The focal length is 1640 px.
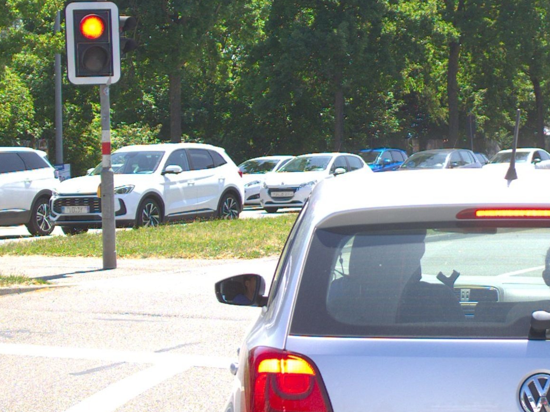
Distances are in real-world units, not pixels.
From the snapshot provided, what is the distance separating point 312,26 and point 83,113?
8.12 meters

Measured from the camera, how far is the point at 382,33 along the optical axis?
64751mm

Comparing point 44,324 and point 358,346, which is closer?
point 358,346

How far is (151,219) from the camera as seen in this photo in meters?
28.3

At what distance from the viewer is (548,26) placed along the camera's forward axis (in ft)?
194

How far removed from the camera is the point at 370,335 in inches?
166

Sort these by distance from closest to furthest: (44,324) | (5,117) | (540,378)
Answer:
(540,378), (44,324), (5,117)

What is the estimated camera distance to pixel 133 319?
14.7 m

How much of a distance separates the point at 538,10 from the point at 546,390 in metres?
56.9

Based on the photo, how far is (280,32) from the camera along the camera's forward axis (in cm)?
5701

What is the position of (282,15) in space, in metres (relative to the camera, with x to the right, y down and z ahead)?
(0.21, -5.43, 46.70)

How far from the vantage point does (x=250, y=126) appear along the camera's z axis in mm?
60937

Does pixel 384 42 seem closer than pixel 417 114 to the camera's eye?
Yes

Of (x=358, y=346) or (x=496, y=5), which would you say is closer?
(x=358, y=346)

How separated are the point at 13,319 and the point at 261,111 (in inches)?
1840

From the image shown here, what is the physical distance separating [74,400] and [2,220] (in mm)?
19351

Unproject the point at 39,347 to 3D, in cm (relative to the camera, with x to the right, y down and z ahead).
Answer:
(-181, 108, 1264)

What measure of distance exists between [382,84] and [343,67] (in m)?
14.1

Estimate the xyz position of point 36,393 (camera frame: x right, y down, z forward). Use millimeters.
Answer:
(-1481, 1158, 10225)

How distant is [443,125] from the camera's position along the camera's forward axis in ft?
261

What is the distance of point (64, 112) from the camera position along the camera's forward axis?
50701mm

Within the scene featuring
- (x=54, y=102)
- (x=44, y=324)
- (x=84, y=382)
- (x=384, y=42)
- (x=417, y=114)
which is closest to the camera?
(x=84, y=382)

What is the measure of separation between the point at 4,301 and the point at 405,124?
5657 centimetres
